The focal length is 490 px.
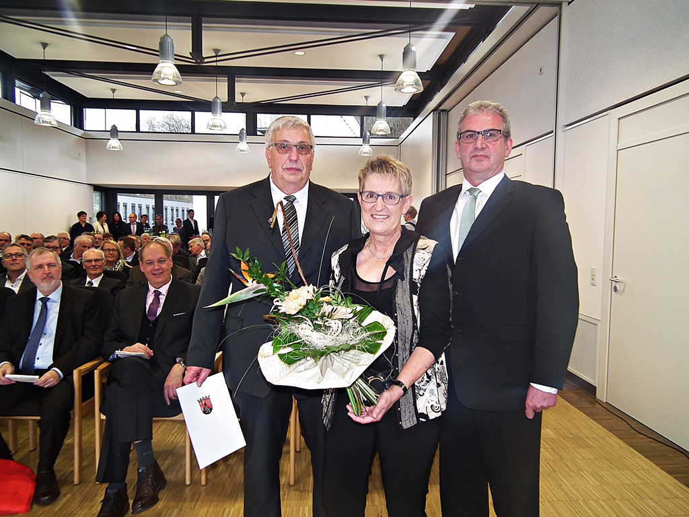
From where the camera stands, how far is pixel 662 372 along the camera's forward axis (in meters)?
3.62

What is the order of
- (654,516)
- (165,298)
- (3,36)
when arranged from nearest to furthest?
(654,516) → (165,298) → (3,36)

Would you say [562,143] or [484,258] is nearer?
[484,258]

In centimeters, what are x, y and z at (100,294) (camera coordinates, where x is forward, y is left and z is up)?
(360, 181, -27)

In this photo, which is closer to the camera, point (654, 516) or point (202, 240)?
point (654, 516)

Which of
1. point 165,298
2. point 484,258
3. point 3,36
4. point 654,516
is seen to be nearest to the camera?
point 484,258

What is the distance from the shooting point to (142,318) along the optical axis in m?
3.32

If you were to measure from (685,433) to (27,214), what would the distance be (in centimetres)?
1230

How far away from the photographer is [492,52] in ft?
21.8

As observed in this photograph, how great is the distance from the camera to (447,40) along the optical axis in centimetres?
780

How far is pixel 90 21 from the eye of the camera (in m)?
7.45

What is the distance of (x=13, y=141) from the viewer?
10312 millimetres

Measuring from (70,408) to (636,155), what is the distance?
4.50 meters

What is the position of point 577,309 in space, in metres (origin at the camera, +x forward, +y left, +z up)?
(1.86, -0.89, -0.20)

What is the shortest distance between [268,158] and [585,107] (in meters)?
3.75

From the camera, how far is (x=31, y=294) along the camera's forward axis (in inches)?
133

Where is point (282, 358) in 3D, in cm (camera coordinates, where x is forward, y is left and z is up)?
(150, 19, -31)

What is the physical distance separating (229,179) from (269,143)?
1264 centimetres

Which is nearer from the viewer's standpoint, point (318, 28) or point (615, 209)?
point (615, 209)

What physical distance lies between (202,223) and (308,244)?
14200mm

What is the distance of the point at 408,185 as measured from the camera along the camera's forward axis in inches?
69.7

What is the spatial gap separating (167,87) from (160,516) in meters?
11.2

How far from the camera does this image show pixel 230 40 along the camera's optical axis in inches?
318
